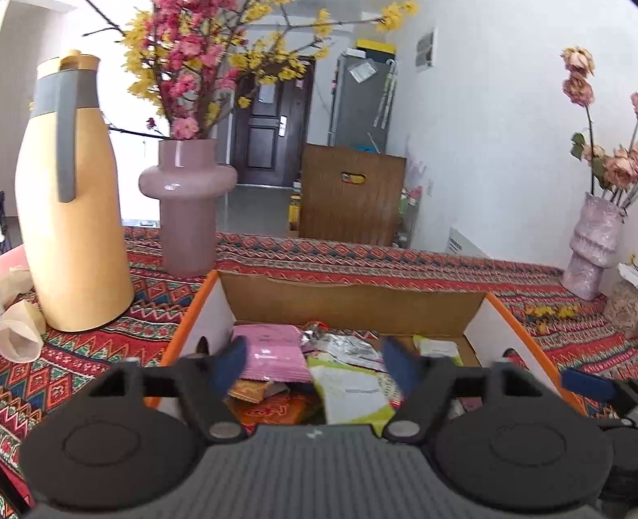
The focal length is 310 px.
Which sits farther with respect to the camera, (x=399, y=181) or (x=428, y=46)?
(x=428, y=46)

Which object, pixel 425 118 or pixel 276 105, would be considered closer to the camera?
pixel 425 118

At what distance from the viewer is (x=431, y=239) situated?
5.726ft

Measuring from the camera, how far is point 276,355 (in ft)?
0.776

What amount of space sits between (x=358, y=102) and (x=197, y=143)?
274.7 centimetres

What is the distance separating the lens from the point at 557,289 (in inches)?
21.44

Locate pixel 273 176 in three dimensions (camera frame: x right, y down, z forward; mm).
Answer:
(-697, -1291, 4562)

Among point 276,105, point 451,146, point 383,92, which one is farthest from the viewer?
point 276,105

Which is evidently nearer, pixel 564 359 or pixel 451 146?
pixel 564 359

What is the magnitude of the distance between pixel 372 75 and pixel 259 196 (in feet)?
7.200

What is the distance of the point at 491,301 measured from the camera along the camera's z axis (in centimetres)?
32.1

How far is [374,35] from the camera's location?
2916 millimetres

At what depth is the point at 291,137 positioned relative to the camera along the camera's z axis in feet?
14.424

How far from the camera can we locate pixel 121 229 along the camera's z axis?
12.20 inches

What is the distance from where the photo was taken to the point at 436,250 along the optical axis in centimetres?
167.0

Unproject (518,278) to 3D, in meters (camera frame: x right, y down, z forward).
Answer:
(0.444, 0.041, 0.573)

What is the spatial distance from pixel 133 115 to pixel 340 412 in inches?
114.68

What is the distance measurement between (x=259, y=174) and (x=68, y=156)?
4574 mm

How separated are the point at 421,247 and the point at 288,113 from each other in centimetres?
339.6

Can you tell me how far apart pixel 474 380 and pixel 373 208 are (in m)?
1.094

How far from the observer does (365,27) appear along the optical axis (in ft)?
9.627

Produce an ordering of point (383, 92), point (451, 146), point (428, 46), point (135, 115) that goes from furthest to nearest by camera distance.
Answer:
point (383, 92) → point (135, 115) → point (428, 46) → point (451, 146)

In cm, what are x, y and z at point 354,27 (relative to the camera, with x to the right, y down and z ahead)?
(47.4, -309.4, 318.1)
